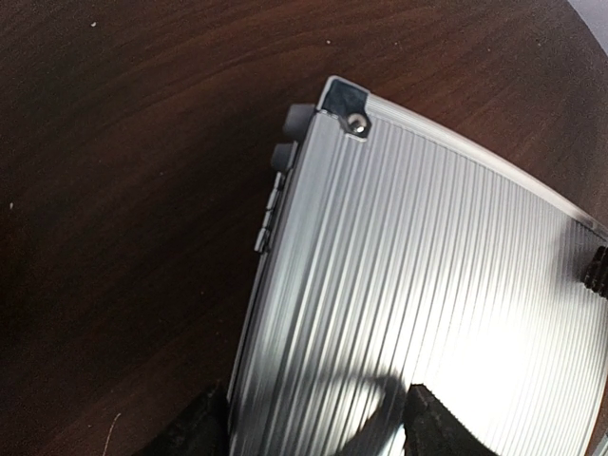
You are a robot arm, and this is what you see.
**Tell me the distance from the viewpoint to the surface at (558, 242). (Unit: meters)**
The surface at (558, 242) has a depth from the camera of 0.116 m.

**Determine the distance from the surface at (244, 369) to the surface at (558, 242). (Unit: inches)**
The distance of the surface at (244, 369) from the surface at (558, 242) is about 5.5 in.

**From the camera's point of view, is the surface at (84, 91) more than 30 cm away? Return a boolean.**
false

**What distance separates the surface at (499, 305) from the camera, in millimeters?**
The z-distance from the camera to the surface at (499, 305) is 105 mm.

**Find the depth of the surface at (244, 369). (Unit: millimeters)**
Looking through the camera, the surface at (244, 369) is about 86 mm away.

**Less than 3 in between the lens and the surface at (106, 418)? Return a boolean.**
false

